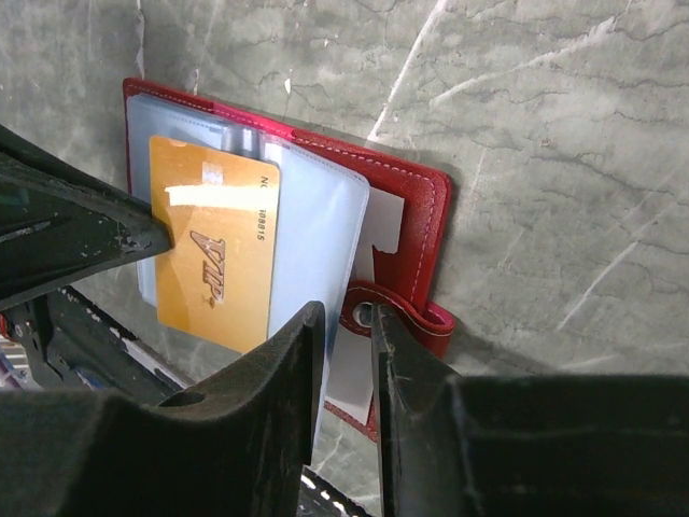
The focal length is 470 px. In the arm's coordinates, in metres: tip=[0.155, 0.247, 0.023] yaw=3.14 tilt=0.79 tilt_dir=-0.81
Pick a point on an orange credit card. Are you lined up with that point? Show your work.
Orange credit card: pixel (213, 185)
Where the gripper would land if lowered vertically: (367, 303)
Error right in the image ≈ -0.061 m
Error up in the image ≈ 0.036 m
Image right, in the arm's axes = (cos(yaw), sin(yaw)) = (cos(3.14), sin(3.14)) = (-1.000, 0.002)
Image up, in the arm's axes = (-sin(yaw), cos(yaw)) = (-0.002, -1.000)
Move = error right × image right + error up × image up = -0.061 × (-1.000, 0.002) + 0.036 × (-0.002, -1.000) = (0.061, -0.036) m
New position = tip + move = (0.155, 0.247) + (0.061, -0.036) = (0.216, 0.211) m
Length of the move = √(0.061² + (-0.036)²) = 0.071 m
Lined up (within 0.02 m)? 0.071 ≥ 0.02, so no
